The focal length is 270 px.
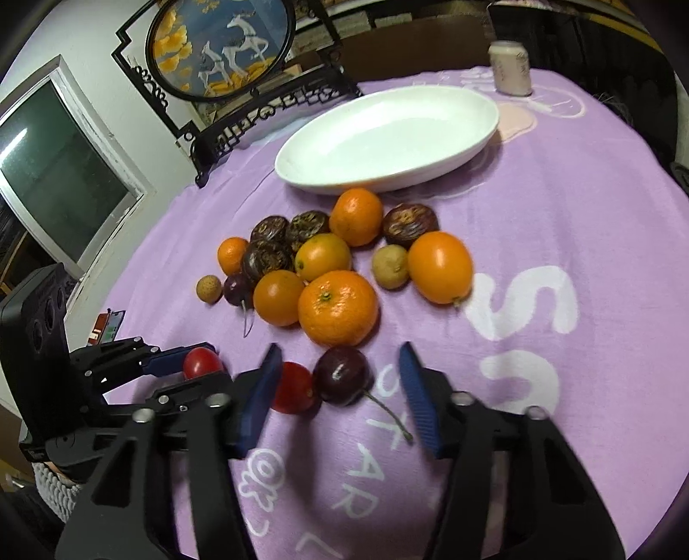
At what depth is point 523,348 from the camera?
0.348ft

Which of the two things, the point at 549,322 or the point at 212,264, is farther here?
the point at 212,264

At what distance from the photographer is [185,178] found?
122.1 centimetres

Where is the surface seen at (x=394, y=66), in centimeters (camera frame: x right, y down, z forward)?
(20.9, -84.4, 77.6)

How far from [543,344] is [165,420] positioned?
164mm

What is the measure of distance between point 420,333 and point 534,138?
240 millimetres

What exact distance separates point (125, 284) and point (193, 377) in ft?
1.216

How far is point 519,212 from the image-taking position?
153 mm

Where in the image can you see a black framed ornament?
(219,48)

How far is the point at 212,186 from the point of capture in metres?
0.450

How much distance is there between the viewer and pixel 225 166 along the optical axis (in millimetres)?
440

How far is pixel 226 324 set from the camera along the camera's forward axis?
8.01 inches

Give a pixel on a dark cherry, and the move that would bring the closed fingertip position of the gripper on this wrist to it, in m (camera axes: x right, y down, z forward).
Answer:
(342, 375), offset (-0.001, 0.007, -0.010)

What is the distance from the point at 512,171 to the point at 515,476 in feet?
0.721

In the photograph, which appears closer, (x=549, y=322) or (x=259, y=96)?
(x=549, y=322)

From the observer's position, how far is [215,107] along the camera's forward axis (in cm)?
121.9

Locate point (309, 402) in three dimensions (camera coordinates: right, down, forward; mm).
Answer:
(-16, 61, 125)

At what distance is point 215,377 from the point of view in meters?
0.144

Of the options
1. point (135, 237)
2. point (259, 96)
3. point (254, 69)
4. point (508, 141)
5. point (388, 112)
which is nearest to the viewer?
point (508, 141)
